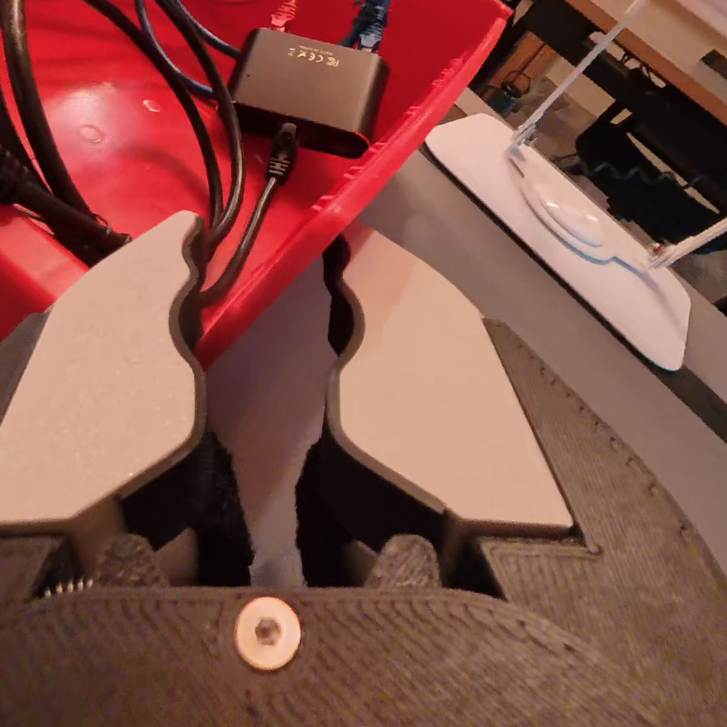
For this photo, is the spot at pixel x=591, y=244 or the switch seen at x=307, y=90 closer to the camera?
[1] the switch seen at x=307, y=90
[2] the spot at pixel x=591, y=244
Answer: 1
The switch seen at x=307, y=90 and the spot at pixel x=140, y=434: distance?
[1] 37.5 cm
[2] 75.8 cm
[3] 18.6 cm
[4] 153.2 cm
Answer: 3
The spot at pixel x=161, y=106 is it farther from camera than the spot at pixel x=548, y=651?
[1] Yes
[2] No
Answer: 1
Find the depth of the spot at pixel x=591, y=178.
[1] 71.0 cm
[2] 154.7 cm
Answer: 2
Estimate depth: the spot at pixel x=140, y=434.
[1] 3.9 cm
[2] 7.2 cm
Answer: 2
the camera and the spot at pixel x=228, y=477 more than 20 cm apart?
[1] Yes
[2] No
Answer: 2
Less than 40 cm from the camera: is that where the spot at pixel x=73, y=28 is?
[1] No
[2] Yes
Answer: 2
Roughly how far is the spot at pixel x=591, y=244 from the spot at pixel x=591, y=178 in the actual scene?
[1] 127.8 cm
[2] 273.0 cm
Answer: 1
